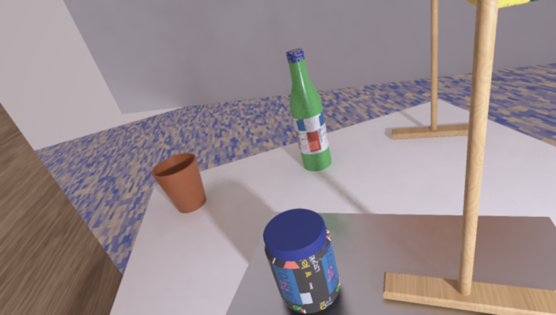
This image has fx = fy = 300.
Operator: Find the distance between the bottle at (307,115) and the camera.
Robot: 55 cm
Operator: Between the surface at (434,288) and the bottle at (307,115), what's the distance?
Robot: 33 cm
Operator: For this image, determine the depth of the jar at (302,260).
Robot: 31 cm
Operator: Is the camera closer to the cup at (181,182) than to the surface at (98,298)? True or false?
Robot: true
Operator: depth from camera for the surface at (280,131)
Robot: 290 cm
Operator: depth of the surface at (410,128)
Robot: 64 cm
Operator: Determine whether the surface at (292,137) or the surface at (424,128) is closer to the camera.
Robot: the surface at (424,128)
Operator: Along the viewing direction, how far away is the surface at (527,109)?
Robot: 218 cm
